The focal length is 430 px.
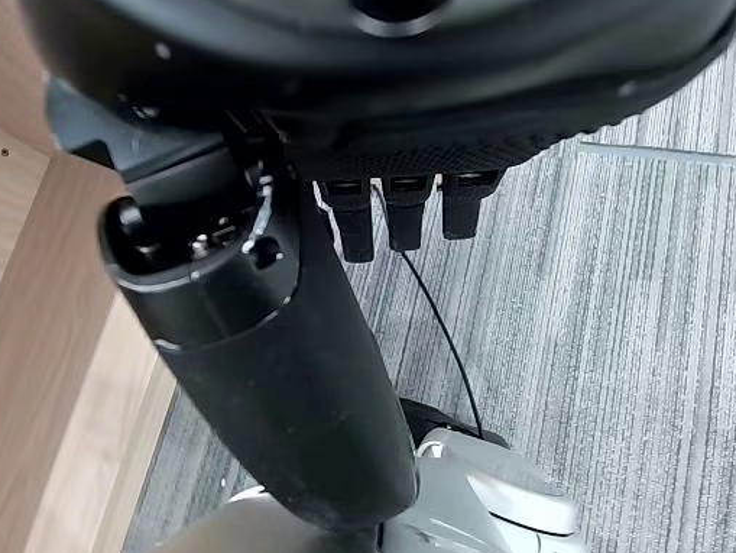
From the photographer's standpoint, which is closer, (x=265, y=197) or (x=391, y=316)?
(x=265, y=197)

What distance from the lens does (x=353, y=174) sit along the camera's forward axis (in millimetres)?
73

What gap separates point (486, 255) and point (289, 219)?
1.912 feet

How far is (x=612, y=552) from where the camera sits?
51.0cm

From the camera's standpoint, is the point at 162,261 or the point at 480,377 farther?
the point at 480,377

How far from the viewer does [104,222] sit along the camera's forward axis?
0.209ft

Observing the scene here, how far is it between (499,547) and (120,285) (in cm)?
20.2

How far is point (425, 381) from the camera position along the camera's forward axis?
0.597 m

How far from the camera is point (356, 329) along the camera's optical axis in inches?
3.38

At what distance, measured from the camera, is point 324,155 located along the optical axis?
0.065 meters

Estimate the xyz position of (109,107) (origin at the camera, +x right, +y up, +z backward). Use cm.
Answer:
(-3.3, 2.2, -5.5)

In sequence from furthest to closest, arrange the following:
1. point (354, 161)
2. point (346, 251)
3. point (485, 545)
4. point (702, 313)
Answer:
point (702, 313) > point (485, 545) > point (346, 251) > point (354, 161)

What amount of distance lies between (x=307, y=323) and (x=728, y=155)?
0.726 m

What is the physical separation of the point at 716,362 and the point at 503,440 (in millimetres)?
264

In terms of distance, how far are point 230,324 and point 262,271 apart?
10 mm

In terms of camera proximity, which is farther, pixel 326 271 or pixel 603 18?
pixel 326 271

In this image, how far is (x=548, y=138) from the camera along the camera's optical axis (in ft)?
0.213

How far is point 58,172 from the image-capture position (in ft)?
2.280

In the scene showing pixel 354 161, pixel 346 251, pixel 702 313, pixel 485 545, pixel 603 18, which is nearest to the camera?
pixel 603 18

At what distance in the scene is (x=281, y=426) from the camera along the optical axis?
8.0cm

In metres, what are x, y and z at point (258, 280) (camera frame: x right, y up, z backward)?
(-0.017, -0.001, -0.065)

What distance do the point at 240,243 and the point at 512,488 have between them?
0.310 m

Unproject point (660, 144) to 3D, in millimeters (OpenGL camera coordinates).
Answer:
(391, 177, -615)
